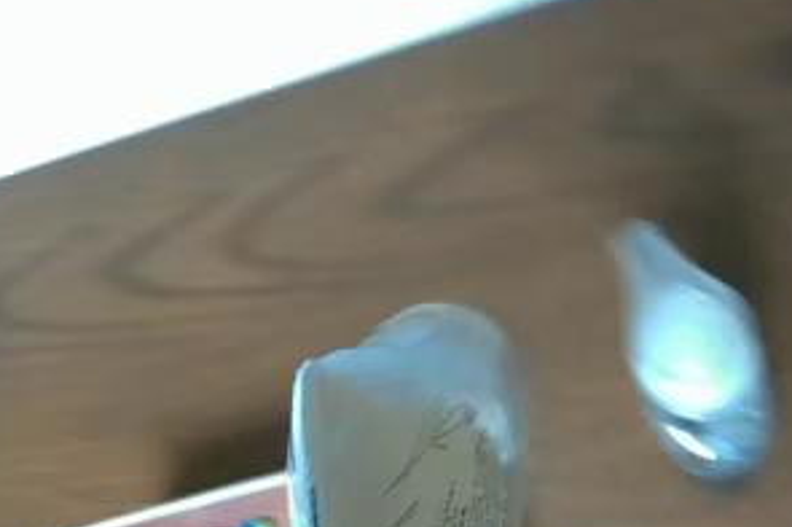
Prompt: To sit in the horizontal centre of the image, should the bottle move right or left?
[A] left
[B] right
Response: A

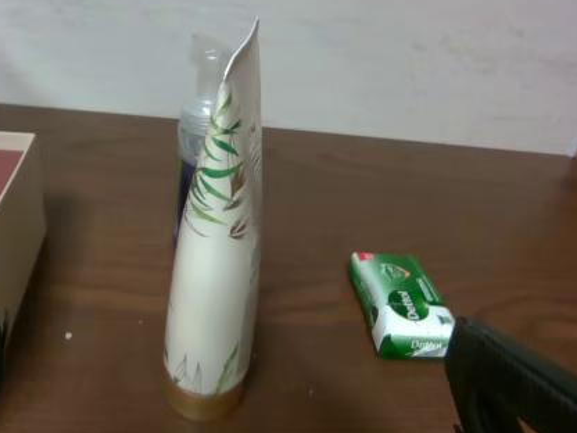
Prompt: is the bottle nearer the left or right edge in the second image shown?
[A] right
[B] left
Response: B

